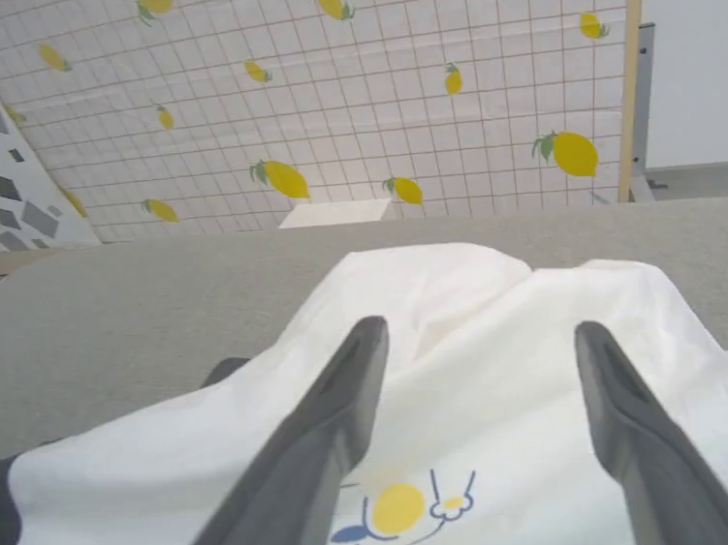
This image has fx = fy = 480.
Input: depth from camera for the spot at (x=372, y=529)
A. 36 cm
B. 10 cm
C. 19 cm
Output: C
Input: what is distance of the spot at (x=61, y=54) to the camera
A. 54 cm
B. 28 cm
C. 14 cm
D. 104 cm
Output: D
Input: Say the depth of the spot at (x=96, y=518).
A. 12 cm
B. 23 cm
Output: B
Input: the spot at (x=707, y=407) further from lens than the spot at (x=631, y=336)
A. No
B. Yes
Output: A
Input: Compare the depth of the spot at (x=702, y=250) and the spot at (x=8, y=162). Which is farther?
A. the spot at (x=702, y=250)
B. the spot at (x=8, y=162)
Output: B
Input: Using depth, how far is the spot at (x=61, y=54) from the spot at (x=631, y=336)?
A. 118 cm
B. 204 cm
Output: A
